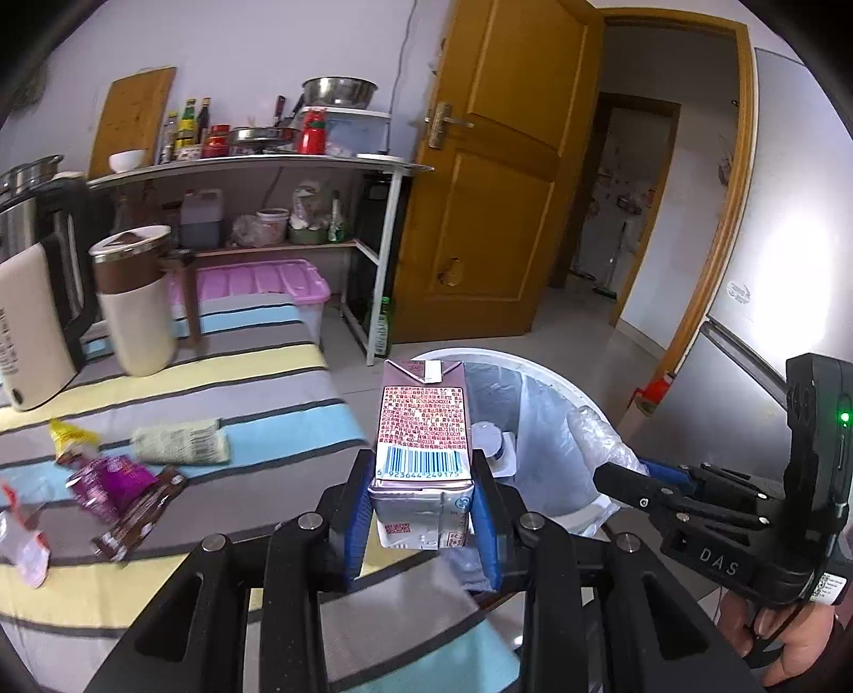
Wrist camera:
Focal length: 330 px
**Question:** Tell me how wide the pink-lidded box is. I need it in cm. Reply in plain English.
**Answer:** I'd put it at 3.2 centimetres.

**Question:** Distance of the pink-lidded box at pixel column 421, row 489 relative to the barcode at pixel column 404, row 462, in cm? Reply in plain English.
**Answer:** Close to 1.1 centimetres.

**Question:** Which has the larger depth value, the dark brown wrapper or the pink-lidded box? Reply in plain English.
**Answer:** Farther: the dark brown wrapper

